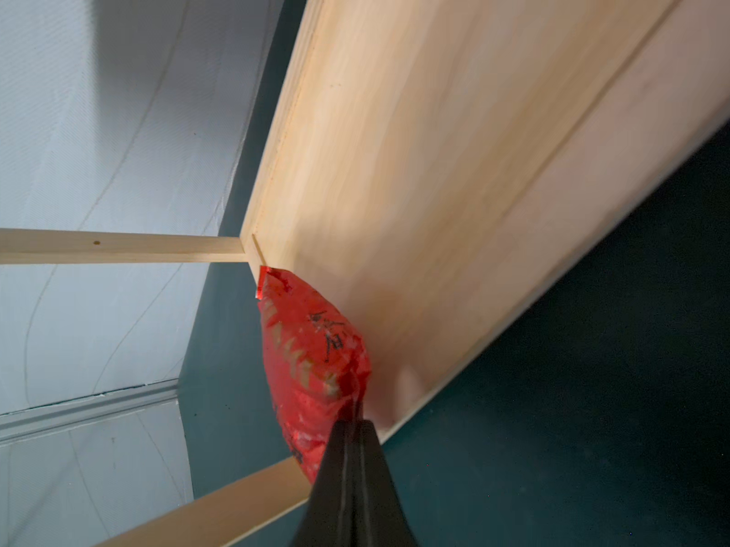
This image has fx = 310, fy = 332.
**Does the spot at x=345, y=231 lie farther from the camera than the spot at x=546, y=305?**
yes

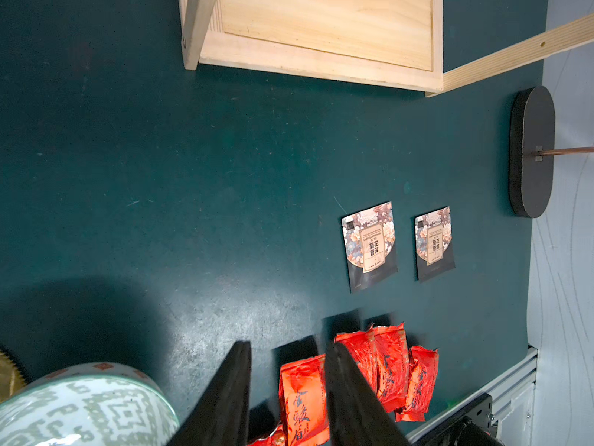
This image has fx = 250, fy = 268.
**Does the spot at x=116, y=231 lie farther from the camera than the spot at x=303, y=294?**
no

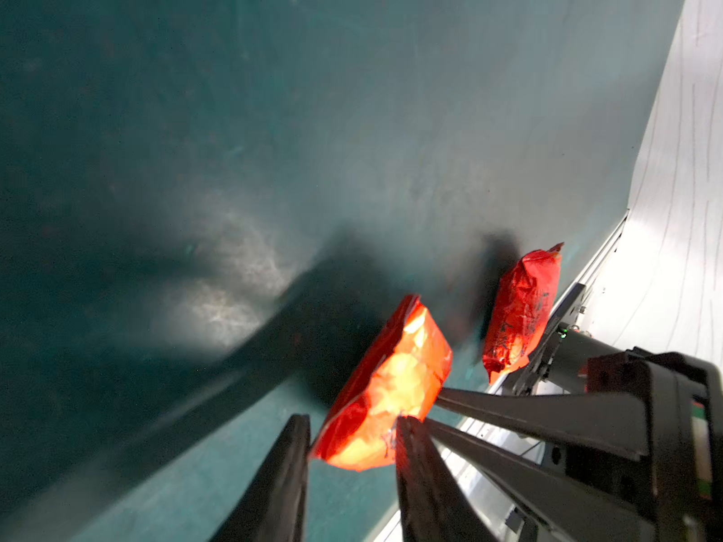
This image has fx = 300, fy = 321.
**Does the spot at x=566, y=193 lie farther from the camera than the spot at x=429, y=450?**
yes

